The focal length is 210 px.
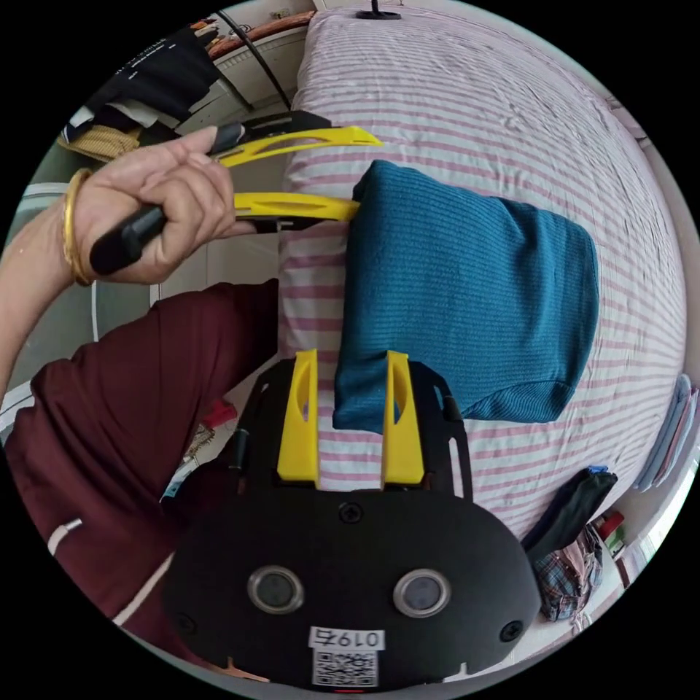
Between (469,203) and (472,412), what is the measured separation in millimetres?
204

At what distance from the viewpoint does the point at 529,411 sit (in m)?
0.18

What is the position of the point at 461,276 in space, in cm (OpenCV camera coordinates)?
(9.5, -6.9, 15.7)

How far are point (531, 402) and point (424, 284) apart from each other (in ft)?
0.59

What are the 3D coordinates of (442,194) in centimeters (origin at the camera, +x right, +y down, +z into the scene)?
(7.7, -13.7, 13.2)

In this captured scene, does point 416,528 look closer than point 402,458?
Yes

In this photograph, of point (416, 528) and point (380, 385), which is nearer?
point (416, 528)

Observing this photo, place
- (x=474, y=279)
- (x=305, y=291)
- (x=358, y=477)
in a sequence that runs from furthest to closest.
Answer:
1. (x=358, y=477)
2. (x=305, y=291)
3. (x=474, y=279)

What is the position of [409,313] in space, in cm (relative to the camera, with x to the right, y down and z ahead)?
(4.7, -3.6, 16.4)

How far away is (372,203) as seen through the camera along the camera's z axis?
135 millimetres

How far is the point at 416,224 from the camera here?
0.452 ft

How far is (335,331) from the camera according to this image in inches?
8.17

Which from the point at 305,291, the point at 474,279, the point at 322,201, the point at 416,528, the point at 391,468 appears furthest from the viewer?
the point at 305,291

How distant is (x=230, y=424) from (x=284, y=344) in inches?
41.42

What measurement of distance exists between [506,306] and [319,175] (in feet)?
0.80

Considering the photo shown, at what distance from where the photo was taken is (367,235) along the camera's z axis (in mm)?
145

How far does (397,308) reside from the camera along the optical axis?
161 mm

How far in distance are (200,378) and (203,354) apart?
0.099ft

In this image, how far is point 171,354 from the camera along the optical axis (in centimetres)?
16.9

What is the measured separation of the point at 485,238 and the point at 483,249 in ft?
0.04

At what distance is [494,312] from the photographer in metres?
0.17

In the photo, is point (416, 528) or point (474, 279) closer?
point (416, 528)

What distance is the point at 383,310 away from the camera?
0.524 feet
